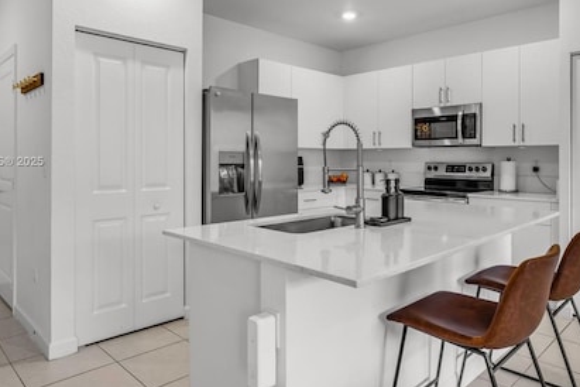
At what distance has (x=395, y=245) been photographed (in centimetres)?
165

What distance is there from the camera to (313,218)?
7.71 ft

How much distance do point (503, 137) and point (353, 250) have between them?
3.17 meters

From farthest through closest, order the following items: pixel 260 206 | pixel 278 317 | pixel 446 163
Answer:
pixel 446 163, pixel 260 206, pixel 278 317

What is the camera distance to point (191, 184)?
3.37m

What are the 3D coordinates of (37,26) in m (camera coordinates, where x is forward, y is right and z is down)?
(2.91, -1.66, -1.11)

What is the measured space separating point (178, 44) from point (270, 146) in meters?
1.12

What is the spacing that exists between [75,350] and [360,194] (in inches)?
82.1

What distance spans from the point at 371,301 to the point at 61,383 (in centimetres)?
181

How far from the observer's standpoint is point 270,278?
1537 millimetres

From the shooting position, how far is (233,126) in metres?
3.52

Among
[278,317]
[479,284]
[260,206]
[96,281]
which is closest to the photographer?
[278,317]

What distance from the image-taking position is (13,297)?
356 cm

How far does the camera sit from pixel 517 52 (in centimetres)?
388

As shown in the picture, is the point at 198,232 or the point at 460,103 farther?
the point at 460,103

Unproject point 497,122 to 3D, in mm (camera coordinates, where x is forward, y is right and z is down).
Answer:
(4077, 2012, -692)

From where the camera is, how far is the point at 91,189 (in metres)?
2.92

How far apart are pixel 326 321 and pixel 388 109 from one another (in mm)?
3809

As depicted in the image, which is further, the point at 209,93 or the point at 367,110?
the point at 367,110

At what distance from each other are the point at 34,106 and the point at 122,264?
1213mm

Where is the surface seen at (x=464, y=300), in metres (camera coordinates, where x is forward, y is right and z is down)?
(1.91, 0.77, 0.46)

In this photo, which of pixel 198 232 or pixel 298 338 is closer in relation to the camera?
pixel 298 338

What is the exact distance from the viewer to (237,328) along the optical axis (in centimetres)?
173
